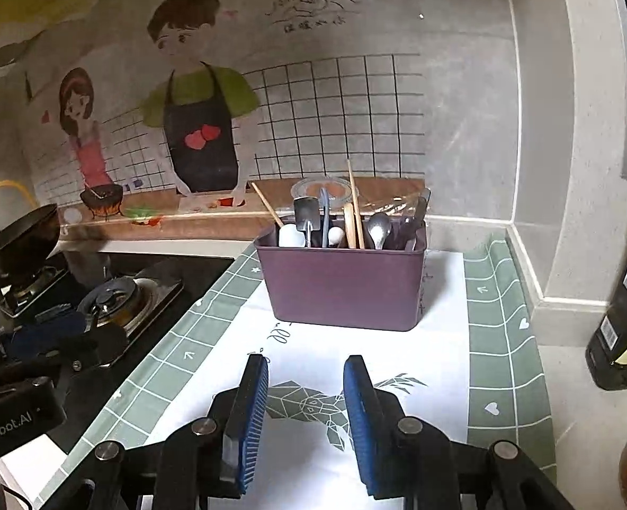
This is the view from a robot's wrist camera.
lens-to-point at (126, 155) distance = 637mm.
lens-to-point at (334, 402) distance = 294mm.
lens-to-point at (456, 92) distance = 391mm.
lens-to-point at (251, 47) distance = 444mm.
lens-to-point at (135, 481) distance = 57mm.
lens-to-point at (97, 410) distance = 292mm.
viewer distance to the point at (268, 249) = 359mm.
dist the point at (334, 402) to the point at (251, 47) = 516mm.
